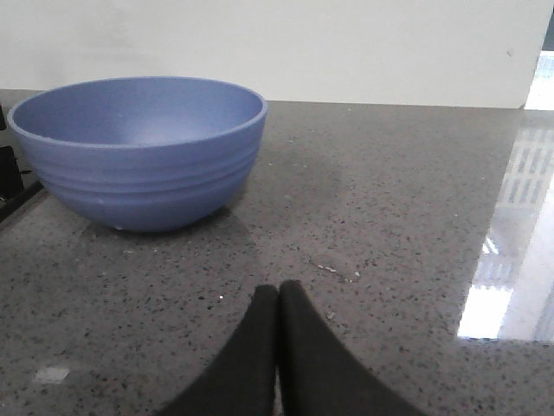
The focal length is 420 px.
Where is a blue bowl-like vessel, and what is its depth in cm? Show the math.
Pixel: (147, 153)
Endpoints: (25, 154), (255, 154)
Apparent span = 255 - 25 = 230 px
Actual span: about 12.0 cm
Distance = focal length * actual span / apparent span = 420 * 12.0 / 230 = 21.9 cm
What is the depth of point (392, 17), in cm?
52.0
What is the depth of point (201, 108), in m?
0.325
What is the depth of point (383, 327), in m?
0.202
